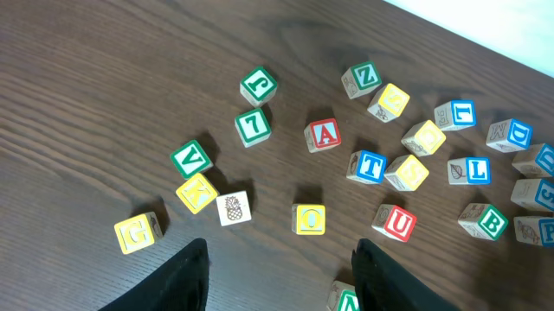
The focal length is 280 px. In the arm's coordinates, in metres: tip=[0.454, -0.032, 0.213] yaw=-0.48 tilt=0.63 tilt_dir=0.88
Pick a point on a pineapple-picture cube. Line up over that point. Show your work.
Pineapple-picture cube: pixel (234, 206)
Going straight down, the gripper lands at: (247, 218)
Error right in the picture ≈ -0.013 m
Error up in the picture ≈ 0.012 m
Picture right, in the arm's axes = (cos(yaw), sin(yaw)) = (cos(-0.48), sin(-0.48)) = (0.887, -0.462)
Picture up, in the arm's axes = (-sin(yaw), cos(yaw)) = (0.462, 0.887)
Move = error right * picture right + error up * picture up = -0.013 * (0.887, -0.462) + 0.012 * (0.462, 0.887) = (-0.006, 0.017) m
Goal = tip + move = (0.454, -0.032) + (-0.006, 0.017) = (0.448, -0.015) m
Distance to move = sqrt((-0.006)^2 + 0.017^2) = 0.018 m
Lined up before the move (within 0.02 m)? 0.018 < 0.02, so yes
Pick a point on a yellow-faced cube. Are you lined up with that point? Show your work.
Yellow-faced cube: pixel (196, 193)
Going straight down, the gripper lands at: (247, 218)
Error right in the picture ≈ -0.050 m
Error up in the picture ≈ 0.025 m
Picture right, in the arm's axes = (cos(yaw), sin(yaw)) = (cos(-0.48), sin(-0.48)) = (0.887, -0.462)
Picture up, in the arm's axes = (-sin(yaw), cos(yaw)) = (0.462, 0.887)
Move = error right * picture right + error up * picture up = -0.050 * (0.887, -0.462) + 0.025 * (0.462, 0.887) = (-0.033, 0.045) m
Goal = tip + move = (0.454, -0.032) + (-0.033, 0.045) = (0.421, 0.013) m
Distance to move = sqrt((-0.033)^2 + 0.045^2) = 0.056 m
Lined up (within 0.02 m)? 0.056 >= 0.02, so no
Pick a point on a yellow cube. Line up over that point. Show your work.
Yellow cube: pixel (424, 138)
Going straight down, the gripper lands at: (247, 218)
Error right in the picture ≈ 0.197 m
Error up in the picture ≈ 0.090 m
Picture right, in the arm's axes = (cos(yaw), sin(yaw)) = (cos(-0.48), sin(-0.48)) = (0.887, -0.462)
Picture up, in the arm's axes = (-sin(yaw), cos(yaw)) = (0.462, 0.887)
Move = error right * picture right + error up * picture up = 0.197 * (0.887, -0.462) + 0.090 * (0.462, 0.887) = (0.216, -0.011) m
Goal = tip + move = (0.454, -0.032) + (0.216, -0.011) = (0.670, -0.043) m
Distance to move = sqrt(0.216^2 + (-0.011)^2) = 0.216 m
Lined up before the move (within 0.02 m)? 0.216 >= 0.02, so no
